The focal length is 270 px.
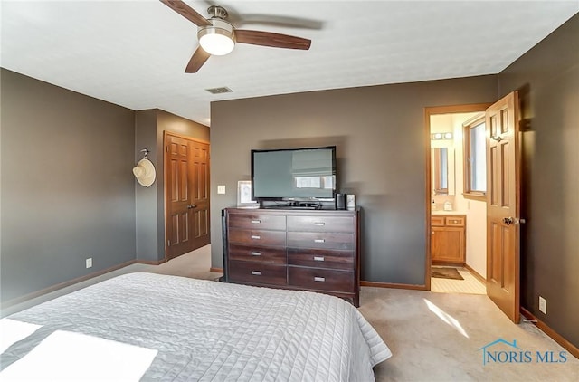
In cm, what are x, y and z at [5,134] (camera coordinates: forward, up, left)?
(285, 59, 294)

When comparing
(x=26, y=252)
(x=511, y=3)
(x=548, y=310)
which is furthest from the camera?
(x=26, y=252)

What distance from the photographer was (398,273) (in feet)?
11.0

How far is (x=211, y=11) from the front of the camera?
72.4 inches

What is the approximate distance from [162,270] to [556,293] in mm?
4463

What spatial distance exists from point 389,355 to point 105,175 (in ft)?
13.7

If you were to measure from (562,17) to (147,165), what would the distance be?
16.2 ft

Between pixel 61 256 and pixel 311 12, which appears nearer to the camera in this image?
pixel 311 12

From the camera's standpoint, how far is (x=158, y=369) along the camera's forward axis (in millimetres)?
956

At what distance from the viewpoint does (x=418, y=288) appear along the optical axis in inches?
129

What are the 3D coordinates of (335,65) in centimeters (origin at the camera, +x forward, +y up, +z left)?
(283, 129, -47)

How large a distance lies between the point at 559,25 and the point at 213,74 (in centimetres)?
306

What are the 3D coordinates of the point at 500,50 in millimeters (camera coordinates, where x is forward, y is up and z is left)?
(2529, 1295, -1944)

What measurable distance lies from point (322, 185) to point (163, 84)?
7.46ft

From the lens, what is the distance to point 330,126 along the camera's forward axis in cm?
355

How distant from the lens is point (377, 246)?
134 inches

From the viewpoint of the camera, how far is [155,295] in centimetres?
161

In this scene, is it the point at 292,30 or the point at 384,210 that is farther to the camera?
the point at 384,210

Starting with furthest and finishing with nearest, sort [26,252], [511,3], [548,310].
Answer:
[26,252] > [548,310] > [511,3]

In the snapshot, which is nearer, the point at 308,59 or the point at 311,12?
the point at 311,12

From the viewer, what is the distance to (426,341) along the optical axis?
220 cm

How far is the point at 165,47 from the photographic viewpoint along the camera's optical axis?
2.44 m

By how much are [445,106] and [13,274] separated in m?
5.13
